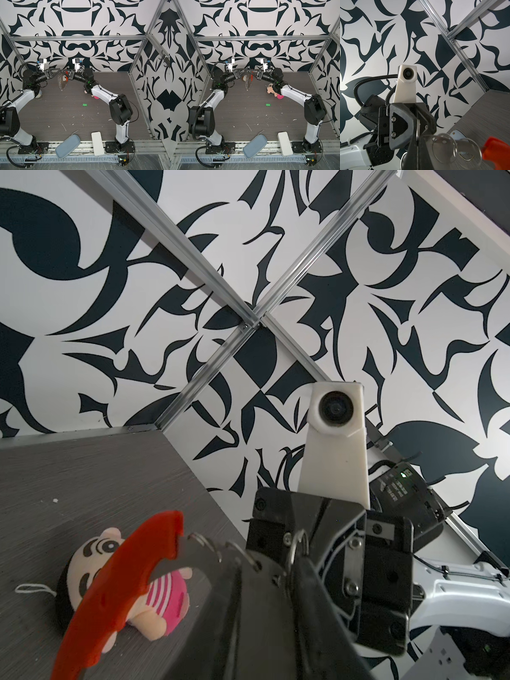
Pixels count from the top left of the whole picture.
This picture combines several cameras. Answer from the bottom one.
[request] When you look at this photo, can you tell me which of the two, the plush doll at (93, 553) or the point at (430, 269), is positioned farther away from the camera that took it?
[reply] The point at (430, 269) is further away.
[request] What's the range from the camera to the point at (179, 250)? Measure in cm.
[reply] It's 43.1 cm away.
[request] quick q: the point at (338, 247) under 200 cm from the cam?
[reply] yes
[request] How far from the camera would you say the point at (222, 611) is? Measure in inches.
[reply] It's 2.8 in away.
